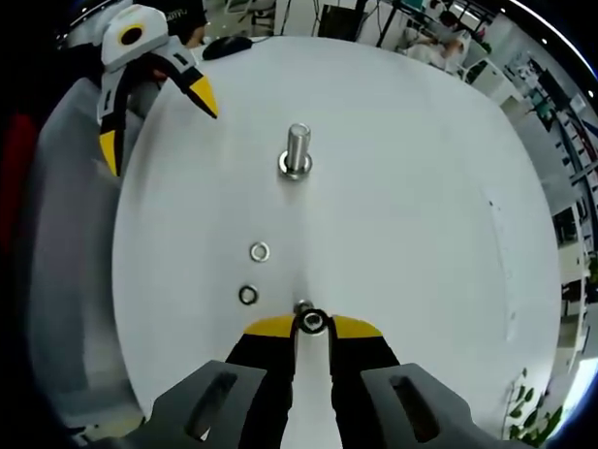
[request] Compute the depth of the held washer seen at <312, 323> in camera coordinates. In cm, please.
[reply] It's about 12.6 centimetres away.
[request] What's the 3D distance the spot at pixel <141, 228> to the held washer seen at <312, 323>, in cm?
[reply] I get 21.2 centimetres.
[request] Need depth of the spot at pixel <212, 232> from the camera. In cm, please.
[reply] Roughly 19.6 centimetres.
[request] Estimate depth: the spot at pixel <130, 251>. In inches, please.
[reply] About 7.0 inches from the camera.
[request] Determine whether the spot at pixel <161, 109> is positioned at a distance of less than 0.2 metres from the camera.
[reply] no
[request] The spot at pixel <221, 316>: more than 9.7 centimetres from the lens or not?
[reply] yes
